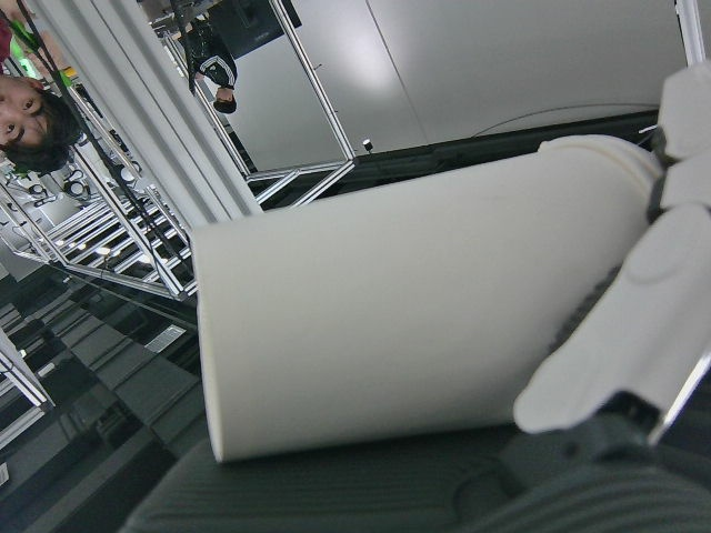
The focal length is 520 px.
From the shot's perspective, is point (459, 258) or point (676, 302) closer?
point (676, 302)

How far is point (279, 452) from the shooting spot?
0.368 feet

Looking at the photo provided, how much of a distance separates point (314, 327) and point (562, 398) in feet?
0.162

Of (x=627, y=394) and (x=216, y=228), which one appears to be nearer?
(x=627, y=394)

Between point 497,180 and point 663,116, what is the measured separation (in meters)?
0.039

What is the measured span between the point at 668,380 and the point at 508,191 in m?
0.051

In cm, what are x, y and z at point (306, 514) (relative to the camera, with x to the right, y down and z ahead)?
(-0.9, 4.5, 9.5)

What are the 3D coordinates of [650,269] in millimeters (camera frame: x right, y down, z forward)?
(54, 0, 94)

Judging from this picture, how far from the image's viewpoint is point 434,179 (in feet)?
0.409

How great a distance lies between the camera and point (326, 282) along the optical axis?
11.1 cm

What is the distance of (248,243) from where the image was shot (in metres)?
0.120

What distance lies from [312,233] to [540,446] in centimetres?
6.4

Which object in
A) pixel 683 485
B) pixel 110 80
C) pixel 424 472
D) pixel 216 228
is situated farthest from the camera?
pixel 110 80

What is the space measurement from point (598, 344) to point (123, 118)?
1.312 ft

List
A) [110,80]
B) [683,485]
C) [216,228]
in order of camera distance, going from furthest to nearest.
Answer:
1. [110,80]
2. [216,228]
3. [683,485]

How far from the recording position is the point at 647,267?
95mm

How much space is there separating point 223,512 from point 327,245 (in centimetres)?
5.7

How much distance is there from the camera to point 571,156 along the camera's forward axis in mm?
124

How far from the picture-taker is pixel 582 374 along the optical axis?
0.091 metres

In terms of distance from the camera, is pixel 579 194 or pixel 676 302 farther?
pixel 579 194

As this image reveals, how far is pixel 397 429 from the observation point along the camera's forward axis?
0.368 ft

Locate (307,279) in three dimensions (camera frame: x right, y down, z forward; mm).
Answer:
(-11, 2, 112)

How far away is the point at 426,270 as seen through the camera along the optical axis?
11.1 cm
